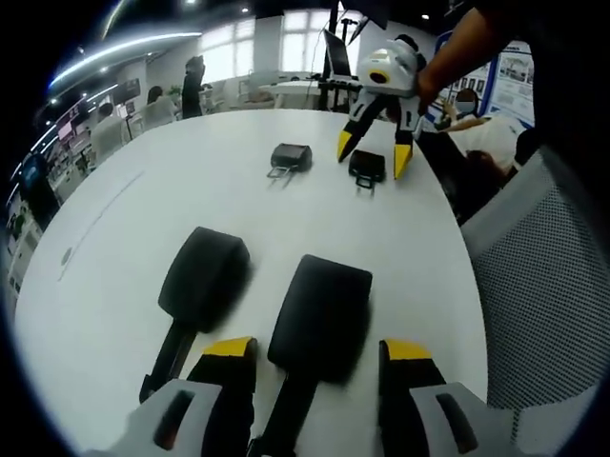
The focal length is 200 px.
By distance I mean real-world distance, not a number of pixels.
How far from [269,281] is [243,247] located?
1.32 inches

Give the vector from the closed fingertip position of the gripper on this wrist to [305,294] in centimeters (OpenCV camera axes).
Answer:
(-0.9, -2.9, 0.3)

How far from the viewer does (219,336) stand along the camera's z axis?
12.1 cm

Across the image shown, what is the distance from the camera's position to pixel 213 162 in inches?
11.36

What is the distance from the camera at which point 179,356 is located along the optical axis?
10.4 centimetres

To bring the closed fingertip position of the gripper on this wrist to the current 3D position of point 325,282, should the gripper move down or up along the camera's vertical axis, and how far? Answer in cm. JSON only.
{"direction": "up", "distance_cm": 3.6}

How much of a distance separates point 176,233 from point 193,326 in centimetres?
11.7

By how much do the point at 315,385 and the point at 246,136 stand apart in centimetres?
44.4

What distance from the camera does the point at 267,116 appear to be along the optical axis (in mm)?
500

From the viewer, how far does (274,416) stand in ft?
0.279

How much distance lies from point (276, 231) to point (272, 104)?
134.15 inches

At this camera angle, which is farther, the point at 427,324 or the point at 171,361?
the point at 427,324

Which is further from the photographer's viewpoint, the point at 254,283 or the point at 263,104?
the point at 263,104

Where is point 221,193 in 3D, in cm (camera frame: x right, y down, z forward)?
(-11.6, -6.5, 22.8)

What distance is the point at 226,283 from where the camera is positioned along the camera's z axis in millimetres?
134

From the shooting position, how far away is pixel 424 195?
25.3cm

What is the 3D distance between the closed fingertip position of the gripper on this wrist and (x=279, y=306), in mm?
41

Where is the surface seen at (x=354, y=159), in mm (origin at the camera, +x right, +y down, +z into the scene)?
(55, -119, 257)

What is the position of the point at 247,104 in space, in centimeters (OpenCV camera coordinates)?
(-117.0, -248.5, 277.2)

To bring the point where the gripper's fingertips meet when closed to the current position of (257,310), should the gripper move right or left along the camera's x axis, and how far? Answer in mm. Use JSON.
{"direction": "left", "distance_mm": 44}

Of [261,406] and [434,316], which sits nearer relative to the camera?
[261,406]

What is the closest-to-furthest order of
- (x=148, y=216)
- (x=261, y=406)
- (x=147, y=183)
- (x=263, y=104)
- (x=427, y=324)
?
(x=261, y=406) < (x=427, y=324) < (x=148, y=216) < (x=147, y=183) < (x=263, y=104)

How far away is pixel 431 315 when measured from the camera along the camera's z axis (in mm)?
138

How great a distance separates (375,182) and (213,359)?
268 mm

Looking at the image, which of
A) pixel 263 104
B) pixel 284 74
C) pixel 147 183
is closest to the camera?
pixel 147 183

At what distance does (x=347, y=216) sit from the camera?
0.688ft

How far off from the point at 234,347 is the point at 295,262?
0.302 ft
